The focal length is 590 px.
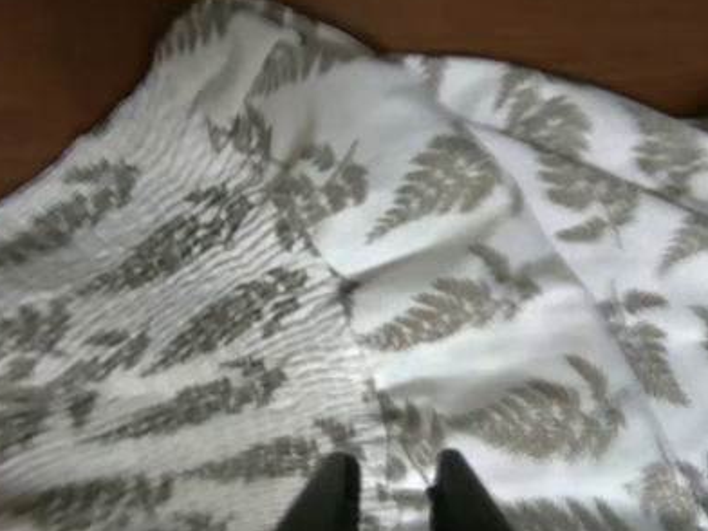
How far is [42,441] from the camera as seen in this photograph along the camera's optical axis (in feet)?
0.86

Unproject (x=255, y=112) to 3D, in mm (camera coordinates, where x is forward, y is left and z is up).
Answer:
(278, 46, 72)

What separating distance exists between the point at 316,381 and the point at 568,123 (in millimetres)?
195

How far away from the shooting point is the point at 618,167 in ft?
1.10

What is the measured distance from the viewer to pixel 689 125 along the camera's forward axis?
0.35m

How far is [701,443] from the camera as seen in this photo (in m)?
0.36

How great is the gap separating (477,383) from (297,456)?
3.80 inches

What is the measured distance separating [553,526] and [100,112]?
305 mm

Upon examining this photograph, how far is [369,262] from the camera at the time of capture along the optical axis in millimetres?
277

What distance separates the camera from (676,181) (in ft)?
1.14

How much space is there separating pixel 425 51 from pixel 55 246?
0.21 meters

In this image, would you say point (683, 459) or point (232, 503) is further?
point (683, 459)

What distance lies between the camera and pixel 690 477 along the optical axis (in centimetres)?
35.5

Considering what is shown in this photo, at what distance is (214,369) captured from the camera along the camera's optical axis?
0.28 metres

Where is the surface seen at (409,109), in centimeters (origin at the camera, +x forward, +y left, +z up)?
(27.7, -2.6, 7.4)

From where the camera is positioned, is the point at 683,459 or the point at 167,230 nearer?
the point at 167,230

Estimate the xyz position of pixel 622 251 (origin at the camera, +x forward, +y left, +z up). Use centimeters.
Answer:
(32.9, -15.4, 0.8)

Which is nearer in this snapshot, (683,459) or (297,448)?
(297,448)

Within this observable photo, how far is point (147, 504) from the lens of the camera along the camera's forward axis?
0.895ft

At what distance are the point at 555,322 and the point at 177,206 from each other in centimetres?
19.3

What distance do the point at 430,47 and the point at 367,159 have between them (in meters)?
0.09
